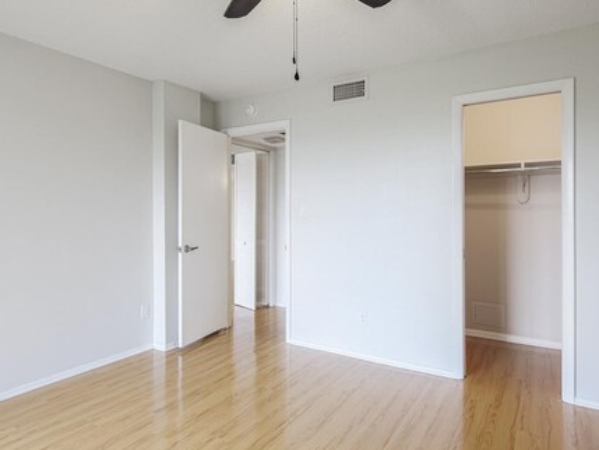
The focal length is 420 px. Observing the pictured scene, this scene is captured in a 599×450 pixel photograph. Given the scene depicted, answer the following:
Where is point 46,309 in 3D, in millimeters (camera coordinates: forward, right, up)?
(2864, -1787, -595)

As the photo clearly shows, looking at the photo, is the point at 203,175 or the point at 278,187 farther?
the point at 278,187

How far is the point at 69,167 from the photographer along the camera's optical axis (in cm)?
299

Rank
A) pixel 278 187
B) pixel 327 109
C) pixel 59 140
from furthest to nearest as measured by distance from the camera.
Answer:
pixel 278 187, pixel 327 109, pixel 59 140

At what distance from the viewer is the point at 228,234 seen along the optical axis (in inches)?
167

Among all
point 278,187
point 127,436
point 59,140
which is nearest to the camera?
point 127,436

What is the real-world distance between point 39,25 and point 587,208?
3.58 metres

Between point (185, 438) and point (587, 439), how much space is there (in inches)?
84.6

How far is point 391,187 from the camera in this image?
3375mm

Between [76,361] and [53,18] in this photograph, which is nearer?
[53,18]

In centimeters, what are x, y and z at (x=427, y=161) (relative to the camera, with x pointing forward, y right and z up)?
(323, 96, 48)

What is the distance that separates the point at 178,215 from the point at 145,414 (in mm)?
1740

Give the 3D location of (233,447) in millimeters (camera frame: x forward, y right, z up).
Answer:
(2183, -345, -1150)

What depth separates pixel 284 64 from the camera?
3.24m

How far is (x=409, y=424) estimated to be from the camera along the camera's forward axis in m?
2.49

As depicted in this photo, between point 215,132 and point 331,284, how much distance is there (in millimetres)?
1798

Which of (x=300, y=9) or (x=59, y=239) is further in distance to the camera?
(x=59, y=239)

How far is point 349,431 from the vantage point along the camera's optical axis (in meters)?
2.39

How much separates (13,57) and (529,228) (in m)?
4.31

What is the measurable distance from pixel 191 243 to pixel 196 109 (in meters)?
1.29

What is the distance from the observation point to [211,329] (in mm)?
4012

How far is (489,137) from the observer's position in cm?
400

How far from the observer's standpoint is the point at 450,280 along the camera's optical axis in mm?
3168
